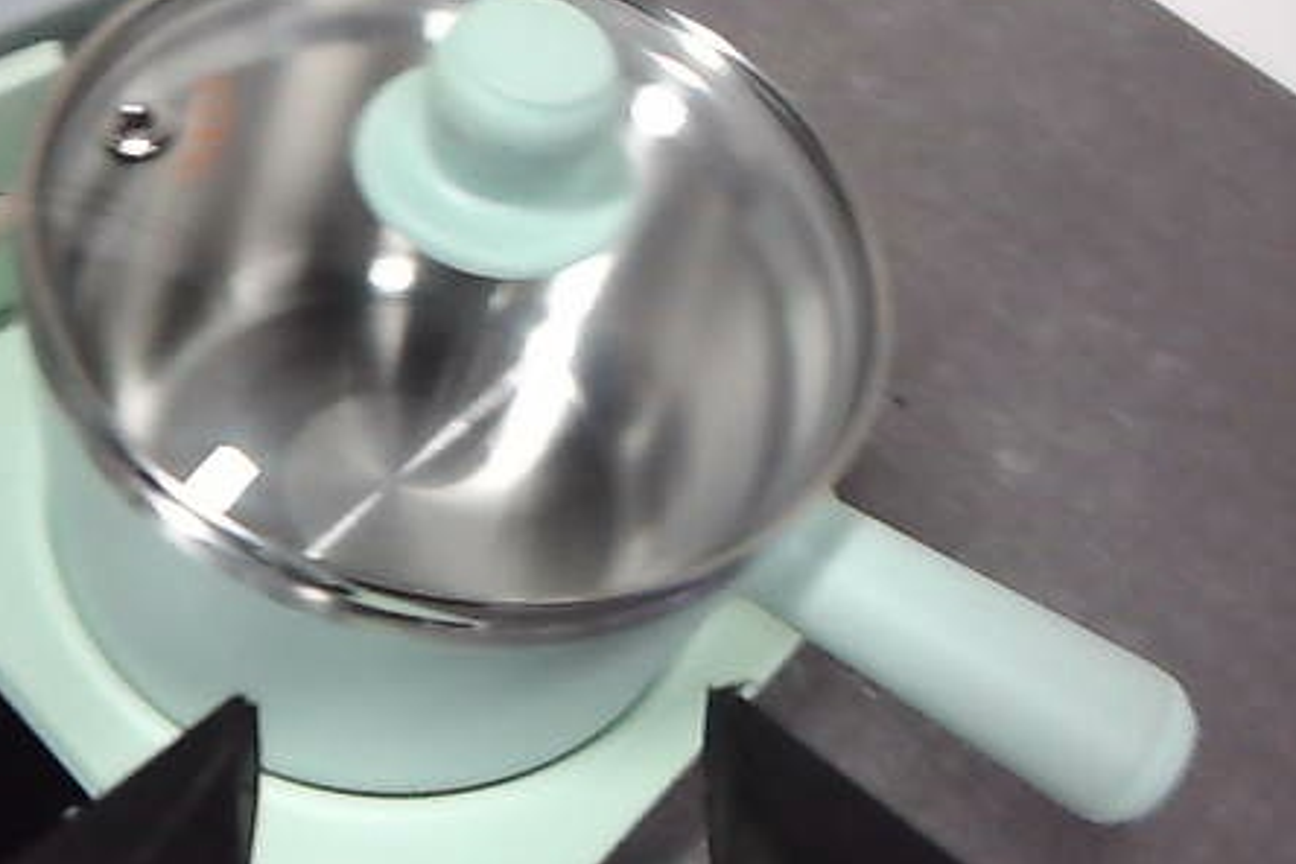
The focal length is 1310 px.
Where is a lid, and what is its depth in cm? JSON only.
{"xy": [497, 366], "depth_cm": 28.8}
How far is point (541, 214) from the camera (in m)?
0.22
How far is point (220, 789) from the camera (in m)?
0.10
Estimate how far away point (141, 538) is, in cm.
21.2
